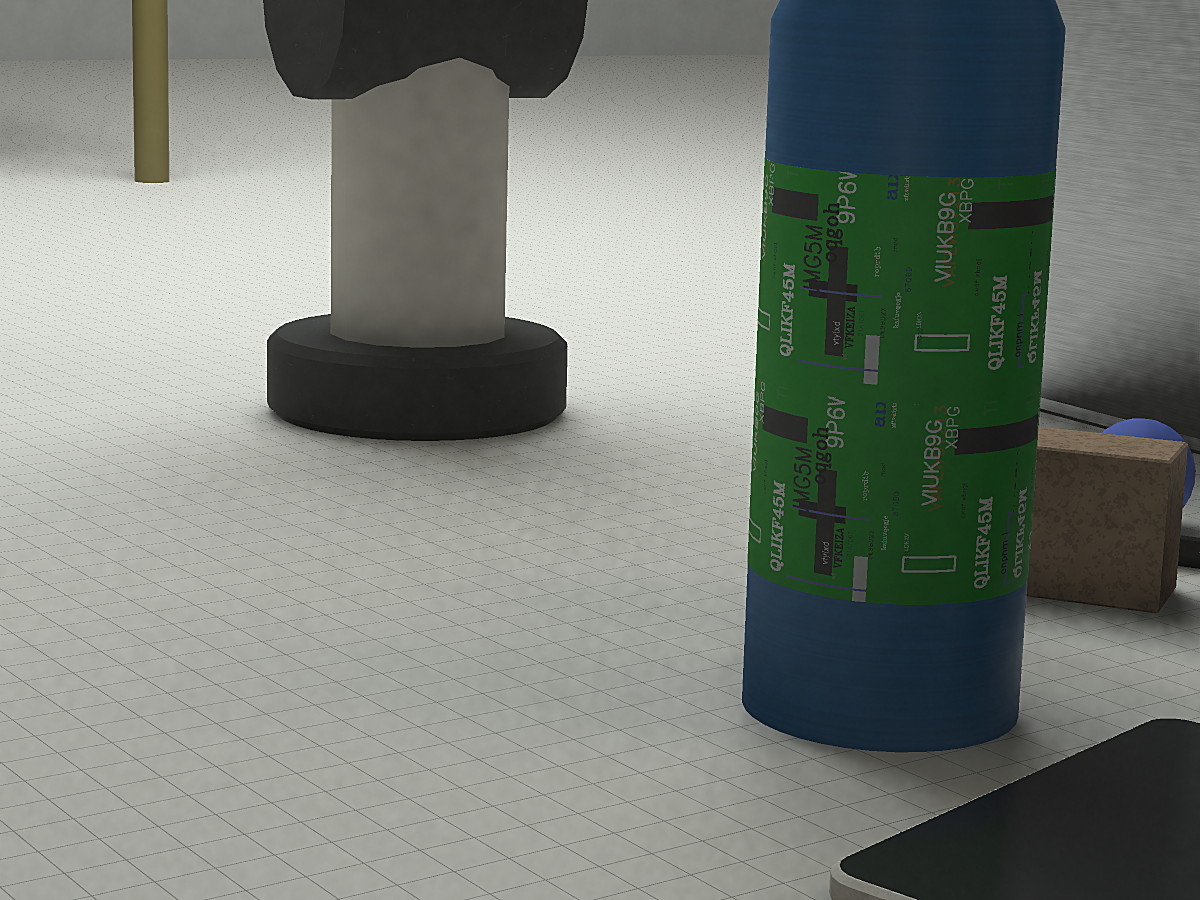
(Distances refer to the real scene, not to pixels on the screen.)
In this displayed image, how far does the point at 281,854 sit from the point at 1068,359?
1.921ft

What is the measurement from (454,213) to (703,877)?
497 millimetres

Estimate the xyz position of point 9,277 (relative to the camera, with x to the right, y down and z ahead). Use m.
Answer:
(-0.345, -0.101, 1.384)

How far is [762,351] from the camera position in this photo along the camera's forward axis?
0.625 m

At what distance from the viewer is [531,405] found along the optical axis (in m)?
0.993

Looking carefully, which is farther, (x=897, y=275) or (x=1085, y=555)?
(x=1085, y=555)

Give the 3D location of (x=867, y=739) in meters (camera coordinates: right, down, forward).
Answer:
(0.070, 0.076, 0.618)

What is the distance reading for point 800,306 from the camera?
1.988 feet

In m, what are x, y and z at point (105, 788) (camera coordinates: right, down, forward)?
(-0.120, 0.082, 0.576)

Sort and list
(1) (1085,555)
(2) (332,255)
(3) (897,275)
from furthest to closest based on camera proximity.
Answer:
(2) (332,255)
(1) (1085,555)
(3) (897,275)

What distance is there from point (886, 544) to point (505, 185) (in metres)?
0.437

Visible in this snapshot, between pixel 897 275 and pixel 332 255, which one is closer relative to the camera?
pixel 897 275

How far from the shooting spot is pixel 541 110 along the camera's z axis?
2782 millimetres

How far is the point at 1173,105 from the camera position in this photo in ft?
2.952

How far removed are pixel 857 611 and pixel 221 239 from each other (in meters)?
1.031

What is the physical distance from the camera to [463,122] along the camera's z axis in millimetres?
976

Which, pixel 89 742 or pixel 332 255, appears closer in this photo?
pixel 89 742

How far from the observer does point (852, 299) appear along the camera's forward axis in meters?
0.596

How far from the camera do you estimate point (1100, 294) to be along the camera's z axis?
995mm

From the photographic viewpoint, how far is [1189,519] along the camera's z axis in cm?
87.9

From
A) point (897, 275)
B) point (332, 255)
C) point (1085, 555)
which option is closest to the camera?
point (897, 275)

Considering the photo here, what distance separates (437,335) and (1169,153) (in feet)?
1.002

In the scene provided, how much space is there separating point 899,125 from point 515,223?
1.133 metres
